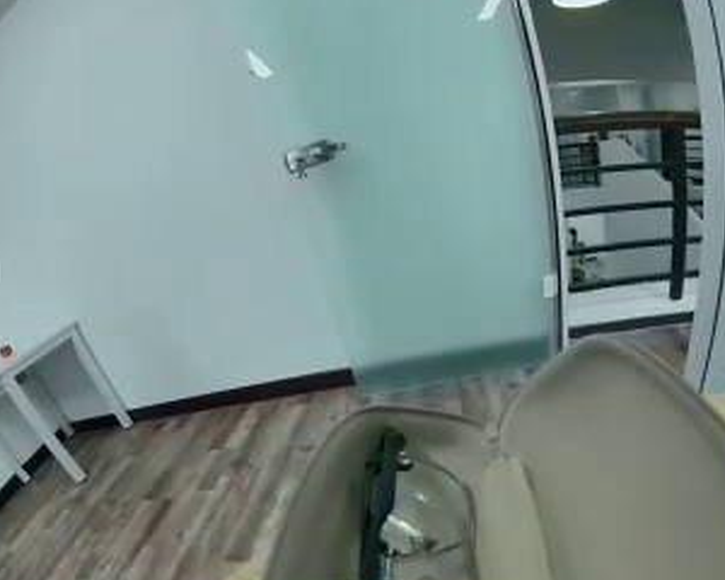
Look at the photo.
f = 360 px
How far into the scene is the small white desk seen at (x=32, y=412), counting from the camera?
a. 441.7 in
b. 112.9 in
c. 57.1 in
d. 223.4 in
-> c
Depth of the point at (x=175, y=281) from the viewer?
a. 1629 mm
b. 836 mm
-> a
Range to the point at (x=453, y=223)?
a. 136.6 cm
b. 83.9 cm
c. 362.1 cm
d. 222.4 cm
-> a
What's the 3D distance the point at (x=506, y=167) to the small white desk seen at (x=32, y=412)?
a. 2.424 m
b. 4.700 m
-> a
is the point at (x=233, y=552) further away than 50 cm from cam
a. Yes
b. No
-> a
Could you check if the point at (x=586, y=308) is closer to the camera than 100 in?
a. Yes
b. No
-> a
